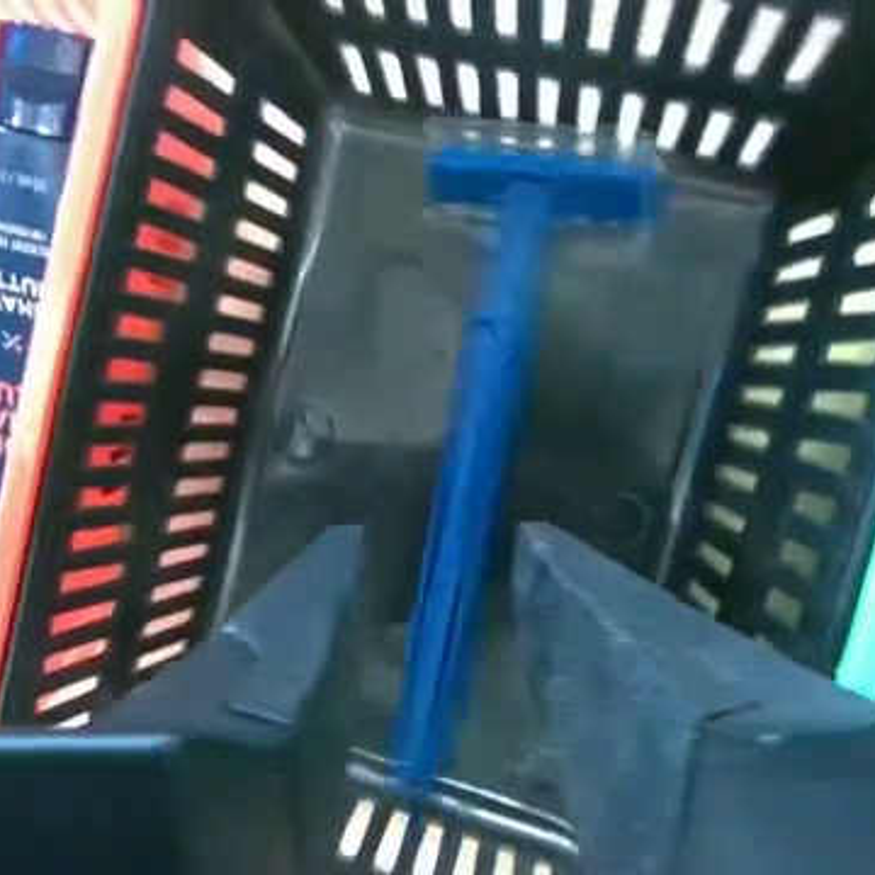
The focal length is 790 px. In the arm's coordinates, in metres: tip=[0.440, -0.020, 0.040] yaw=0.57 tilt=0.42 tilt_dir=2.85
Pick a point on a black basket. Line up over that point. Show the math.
Black basket: at (871, 317)
Where the gripper would land: (502, 526)
Offset right in the image ≈ 0.053 m
Offset up in the image ≈ 0.035 m
Image right, in the arm's axes = (cos(yaw), sin(yaw)) = (cos(0.57), sin(0.57)) = (0.842, 0.540)
Image up, in the arm's axes = (-sin(yaw), cos(yaw)) = (-0.540, 0.842)
Move = offset right × image right + offset up × image up = 0.053 × (0.842, 0.540) + 0.035 × (-0.540, 0.842) = (0.026, 0.058) m
Goal = tip + move = (0.440, -0.020) + (0.026, 0.058) = (0.466, 0.038) m
Distance to move = √(0.026² + 0.058²) = 0.064 m
Lined up to begin with (within 0.02 m)? 0.064 ≥ 0.02, so no
